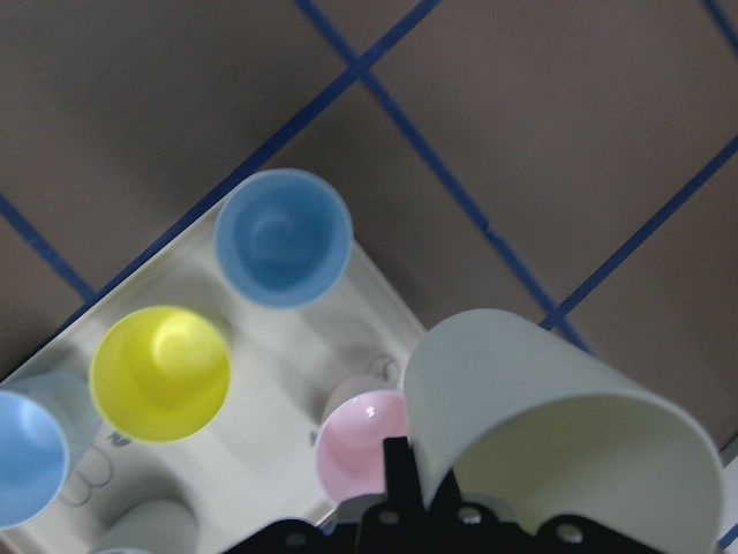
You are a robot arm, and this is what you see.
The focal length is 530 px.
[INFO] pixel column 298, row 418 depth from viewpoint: 0.392 m
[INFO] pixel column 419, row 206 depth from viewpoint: 0.398 m
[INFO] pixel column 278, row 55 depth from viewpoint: 0.375 m
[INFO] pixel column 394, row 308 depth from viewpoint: 0.396 m
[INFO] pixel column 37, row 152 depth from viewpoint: 0.359 m
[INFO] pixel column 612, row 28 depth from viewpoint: 0.406 m
